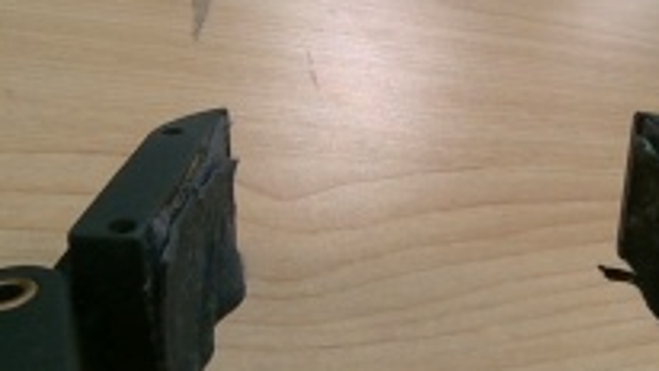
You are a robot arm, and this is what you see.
Report the depth value at the point at column 603, row 27. Report lengths in m. roughly 0.268 m
does the point at column 631, row 238 sit closer to the lens than the point at column 244, row 68 does
True or false? true
How much distance lies between the point at column 244, row 68 and the point at column 603, row 27, point to point? Report lengths in m. roughly 0.153 m
does the point at column 606, row 228 exceed 0.08 m in distance from the camera
True or false? true
Out of the point at column 171, row 91 and the point at column 635, row 241, which one is the farther away? the point at column 171, row 91
Checking: how far is the point at column 635, row 241 from the point at column 606, row 228? Report lengths in m. roughly 0.088 m
Now find how far the point at column 171, row 91 is from the point at column 507, row 327. Report lengths in m. roughly 0.104 m
Tell me the distance from the camera to the point at column 507, row 327. Report lengths in m. roughly 0.152 m
